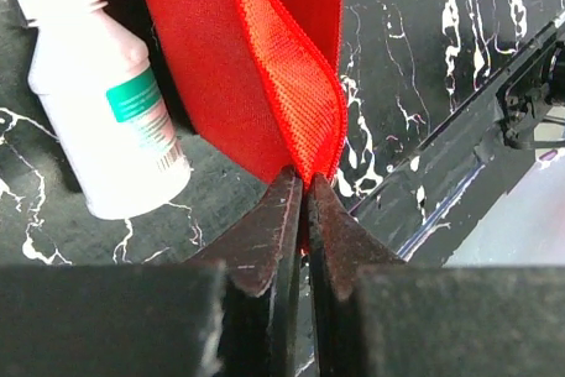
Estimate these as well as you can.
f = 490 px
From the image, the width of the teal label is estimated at 0.5in.
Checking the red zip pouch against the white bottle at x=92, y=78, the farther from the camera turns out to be the white bottle.
